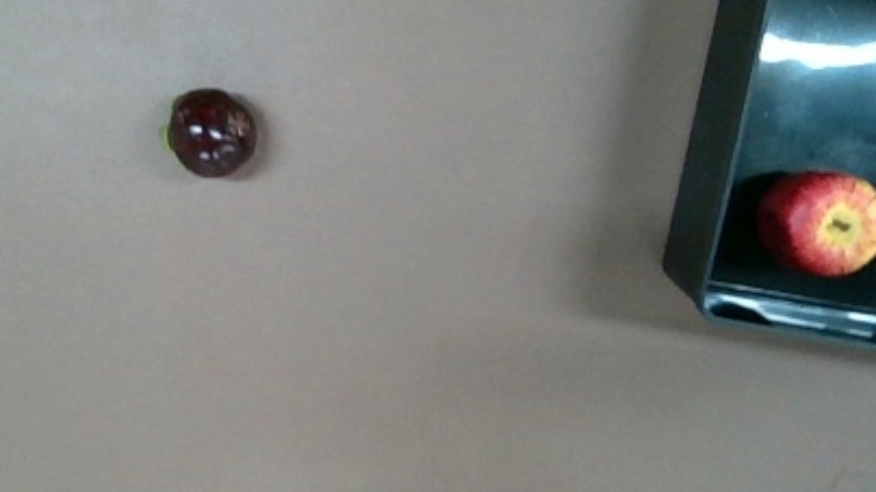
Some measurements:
### In image coordinates where y increases downward, which object has the smaller y value: the dark fruit @ (213,131) or the apple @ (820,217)? Return JSON.
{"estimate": "the dark fruit"}

### If a wiper moved rightward across the whole photo, which would it pass later, the apple or the dark fruit @ (213,131)? Return JSON.
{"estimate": "the apple"}

### Suppose the apple is dragged straight away from the dark fruit @ (213,131). Which way does it move in the camera's view, right or left? Return JSON.
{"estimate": "right"}

### If objects were handed over in order from the top of the image to the bottom, which of the apple or the dark fruit @ (213,131) would be handed over first? Return JSON.
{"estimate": "the dark fruit"}

